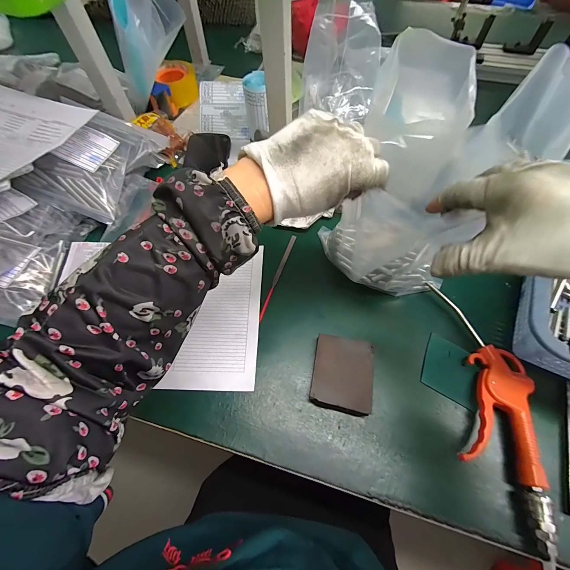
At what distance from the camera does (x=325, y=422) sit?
13.03 inches

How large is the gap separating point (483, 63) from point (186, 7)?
672 mm

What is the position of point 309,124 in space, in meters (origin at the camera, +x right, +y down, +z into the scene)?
(0.020, -0.128, 0.229)

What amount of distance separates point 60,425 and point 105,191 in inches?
14.80

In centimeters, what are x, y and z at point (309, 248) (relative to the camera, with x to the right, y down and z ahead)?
(3.8, -5.7, 45.1)

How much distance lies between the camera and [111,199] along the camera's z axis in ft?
1.470

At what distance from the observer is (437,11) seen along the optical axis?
0.809 m

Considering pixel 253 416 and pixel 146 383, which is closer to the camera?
pixel 146 383

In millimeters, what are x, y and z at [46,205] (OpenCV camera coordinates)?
(-350, -117, 422)

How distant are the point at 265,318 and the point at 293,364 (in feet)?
0.234

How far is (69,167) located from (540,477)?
690mm

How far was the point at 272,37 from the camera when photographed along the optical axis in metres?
0.349

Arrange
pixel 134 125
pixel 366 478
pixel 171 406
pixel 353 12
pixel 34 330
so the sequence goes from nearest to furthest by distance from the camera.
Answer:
pixel 34 330, pixel 366 478, pixel 171 406, pixel 353 12, pixel 134 125

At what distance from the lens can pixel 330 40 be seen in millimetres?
469

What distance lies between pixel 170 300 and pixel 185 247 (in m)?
0.041

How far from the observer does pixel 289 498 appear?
52.3cm

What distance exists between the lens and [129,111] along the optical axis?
529 mm

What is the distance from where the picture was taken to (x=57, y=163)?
0.436 meters

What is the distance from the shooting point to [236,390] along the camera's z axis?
1.146 ft

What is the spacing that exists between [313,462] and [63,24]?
2.134ft

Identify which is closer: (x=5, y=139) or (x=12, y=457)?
(x=12, y=457)

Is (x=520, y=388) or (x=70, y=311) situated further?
(x=520, y=388)

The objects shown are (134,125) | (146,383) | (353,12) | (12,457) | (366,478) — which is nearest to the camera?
(12,457)
